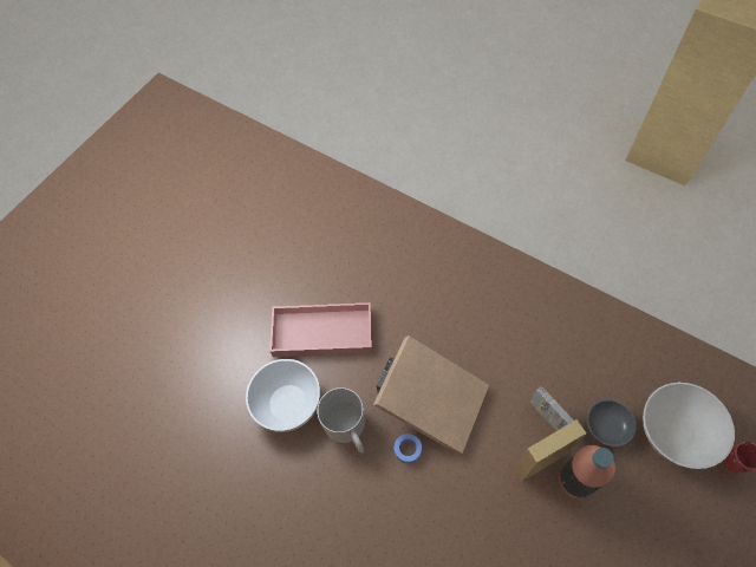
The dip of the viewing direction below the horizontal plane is 62°.
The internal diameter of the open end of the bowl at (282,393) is 13.1 centimetres.
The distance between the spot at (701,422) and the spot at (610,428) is 16.5 centimetres.
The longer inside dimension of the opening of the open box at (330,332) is 19.3 centimetres.
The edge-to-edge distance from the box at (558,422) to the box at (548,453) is 1.4 centimetres.
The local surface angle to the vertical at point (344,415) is 90°.
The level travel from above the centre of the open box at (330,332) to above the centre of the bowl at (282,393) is 16.0 centimetres.
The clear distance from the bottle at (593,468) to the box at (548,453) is 1.3 centimetres.
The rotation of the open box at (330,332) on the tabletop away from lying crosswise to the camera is 1°.
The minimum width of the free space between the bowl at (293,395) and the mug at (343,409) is 0.7 centimetres.
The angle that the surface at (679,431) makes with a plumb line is 90°.
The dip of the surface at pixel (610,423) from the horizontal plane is 0°.
